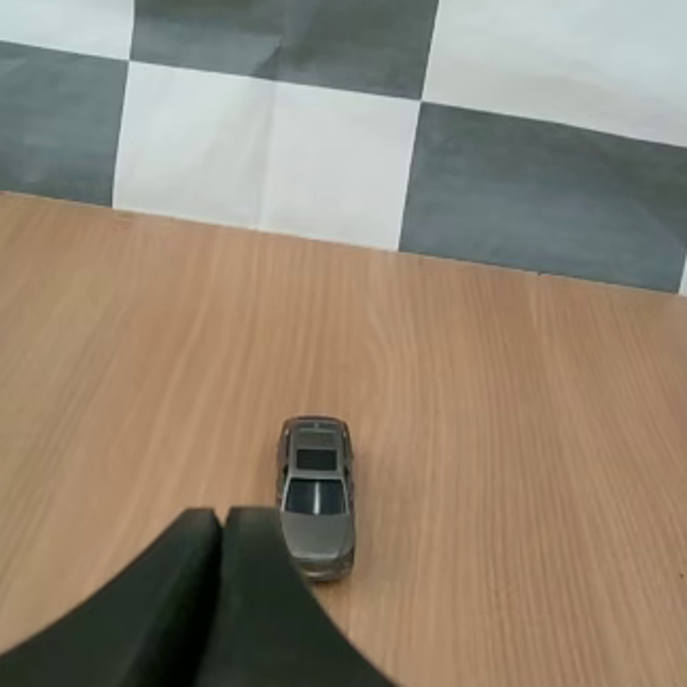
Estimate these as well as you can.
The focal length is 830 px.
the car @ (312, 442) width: 2.4 cm
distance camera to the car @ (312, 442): 28.7 cm
